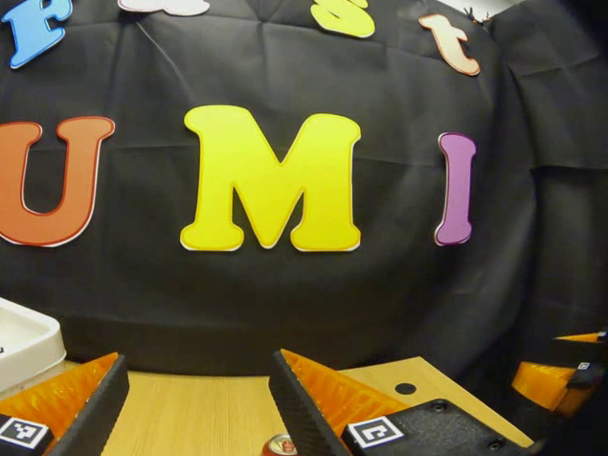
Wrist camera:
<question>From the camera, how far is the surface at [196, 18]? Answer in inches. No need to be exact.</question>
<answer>About 21 in.</answer>
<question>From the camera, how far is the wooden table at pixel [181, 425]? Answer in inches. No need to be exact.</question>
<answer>About 16 in.</answer>
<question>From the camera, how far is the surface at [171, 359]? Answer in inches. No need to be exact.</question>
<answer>About 21 in.</answer>
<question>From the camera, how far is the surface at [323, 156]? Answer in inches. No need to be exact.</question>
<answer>About 24 in.</answer>
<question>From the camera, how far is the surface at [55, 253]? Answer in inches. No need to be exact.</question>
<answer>About 18 in.</answer>
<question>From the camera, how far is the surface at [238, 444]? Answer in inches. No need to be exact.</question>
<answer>About 15 in.</answer>
